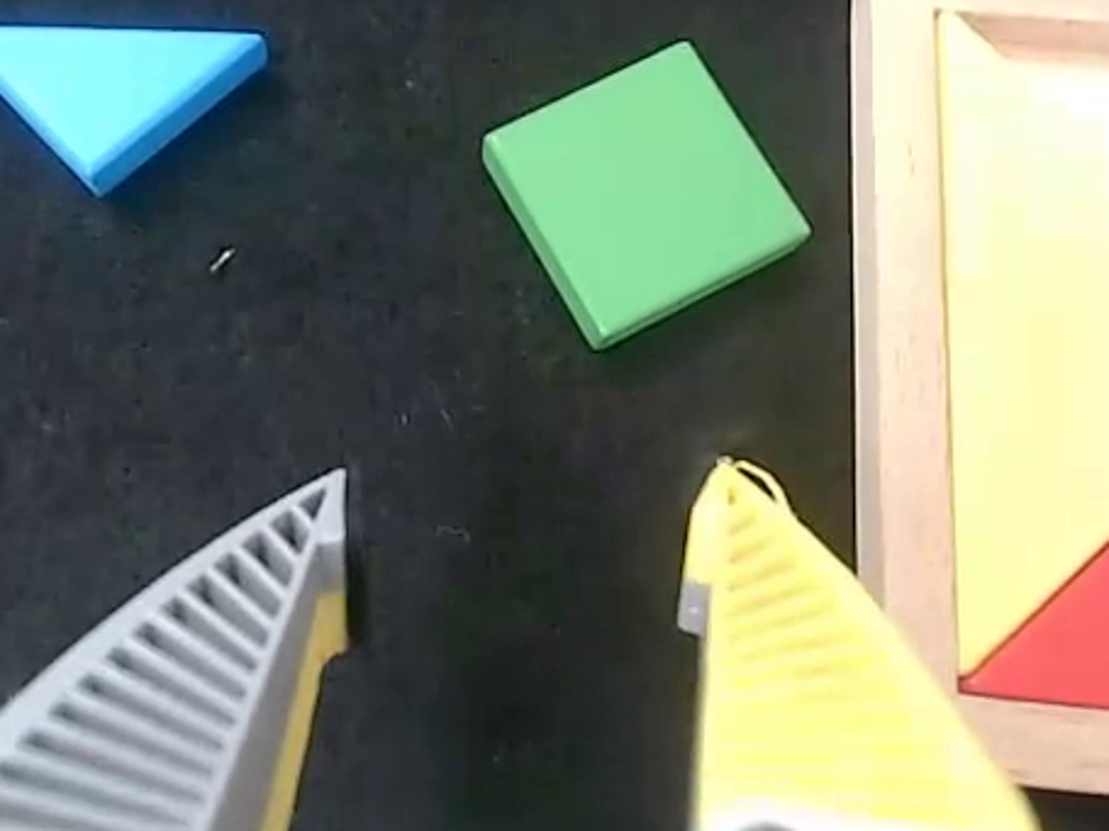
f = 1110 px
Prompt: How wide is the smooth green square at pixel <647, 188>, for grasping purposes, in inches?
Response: 1.4 in

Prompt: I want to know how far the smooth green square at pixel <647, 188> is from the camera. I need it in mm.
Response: 159 mm

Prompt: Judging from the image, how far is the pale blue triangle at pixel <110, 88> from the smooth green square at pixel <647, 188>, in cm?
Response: 8.0 cm

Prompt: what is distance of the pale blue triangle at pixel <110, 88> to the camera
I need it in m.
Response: 0.163 m

